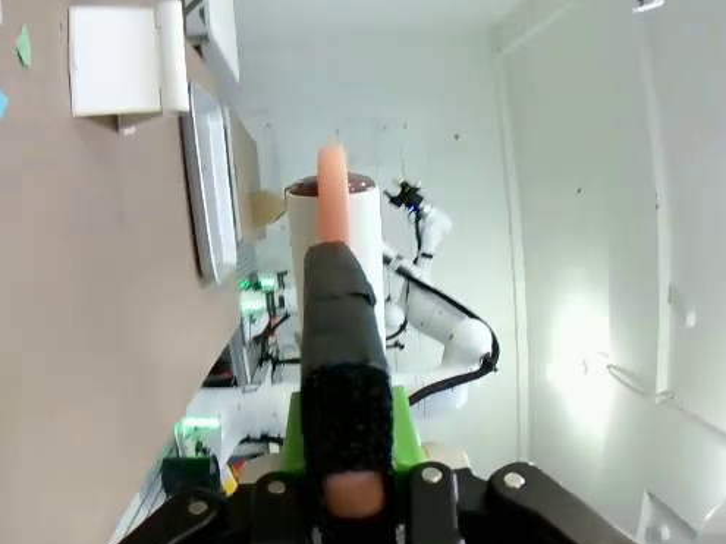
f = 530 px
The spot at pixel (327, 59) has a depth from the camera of 4.25 m.
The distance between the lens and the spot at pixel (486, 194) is 4.35 m.
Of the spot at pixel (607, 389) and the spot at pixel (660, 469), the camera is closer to the spot at pixel (660, 469).
